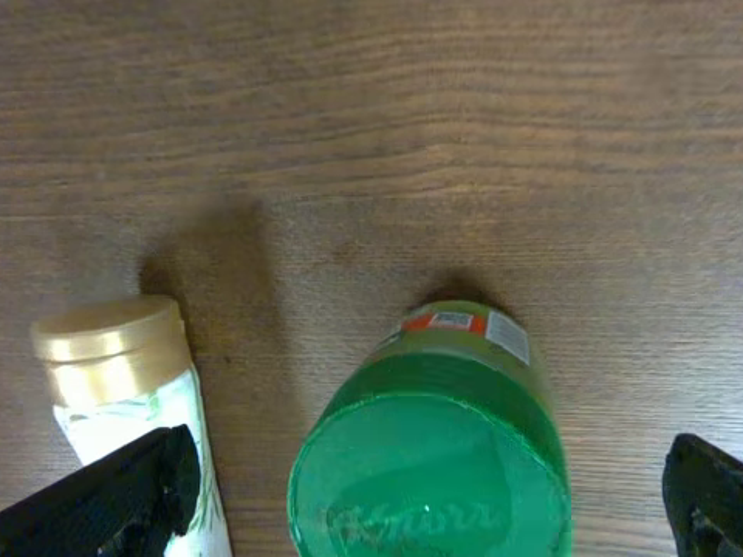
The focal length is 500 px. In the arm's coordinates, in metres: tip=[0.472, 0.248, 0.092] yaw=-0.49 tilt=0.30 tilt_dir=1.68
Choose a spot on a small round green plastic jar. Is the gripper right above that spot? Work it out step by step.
Small round green plastic jar: pixel (431, 463)
Where the gripper would land: (430, 422)
Error right in the image ≈ 0.000 m
Error up in the image ≈ -0.009 m
Image right, in the arm's axes = (cos(yaw), sin(yaw)) = (cos(-0.49), sin(-0.49)) = (0.882, -0.471)
Image up, in the arm's axes = (-sin(yaw), cos(yaw)) = (0.471, 0.882)
Move = error right × image right + error up × image up = 0.000 × (0.882, -0.471) + (-0.009) × (0.471, 0.882) = (-0.004, -0.008) m
Target = tip + move = (0.472, 0.248) + (-0.004, -0.008) = (0.468, 0.240) m
Distance to move = √((-0.004)² + (-0.008)²) = 0.009 m
Lined up (within 0.02 m)? 0.009 < 0.02, so yes
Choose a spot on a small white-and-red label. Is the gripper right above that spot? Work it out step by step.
Small white-and-red label: pixel (460, 322)
Where the gripper would land: (430, 422)
Error right in the image ≈ 0.002 m
Error up in the image ≈ 0.010 m
Image right, in the arm's axes = (cos(yaw), sin(yaw)) = (cos(-0.49), sin(-0.49)) = (0.882, -0.471)
Image up, in the arm's axes = (-sin(yaw), cos(yaw)) = (0.471, 0.882)
Move = error right × image right + error up × image up = 0.002 × (0.882, -0.471) + 0.010 × (0.471, 0.882) = (0.006, 0.008) m
Target = tip + move = (0.472, 0.248) + (0.006, 0.008) = (0.478, 0.256) m
Distance to move = √(0.006² + 0.008²) = 0.010 m
Lined up (within 0.02 m)? 0.010 < 0.02, so yes
